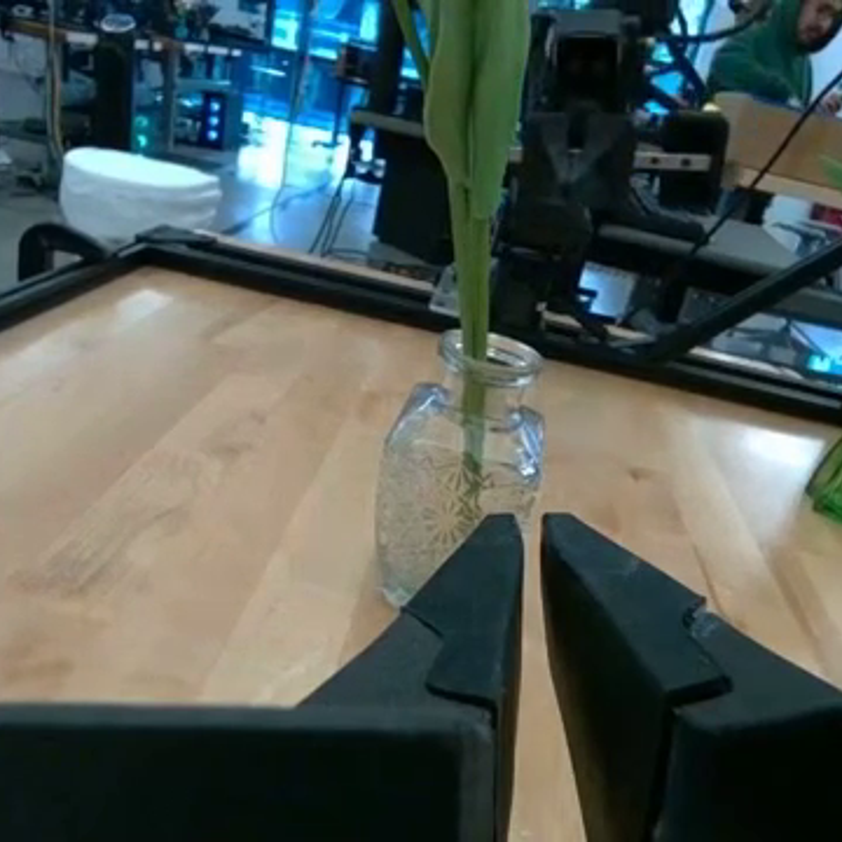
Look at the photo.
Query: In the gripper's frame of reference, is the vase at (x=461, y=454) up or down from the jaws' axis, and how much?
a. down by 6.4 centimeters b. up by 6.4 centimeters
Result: a. down by 6.4 centimeters
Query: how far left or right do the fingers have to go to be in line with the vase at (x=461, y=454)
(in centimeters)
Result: left by 1.0 centimeters
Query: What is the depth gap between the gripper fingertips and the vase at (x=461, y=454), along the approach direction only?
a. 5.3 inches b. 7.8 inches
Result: b. 7.8 inches
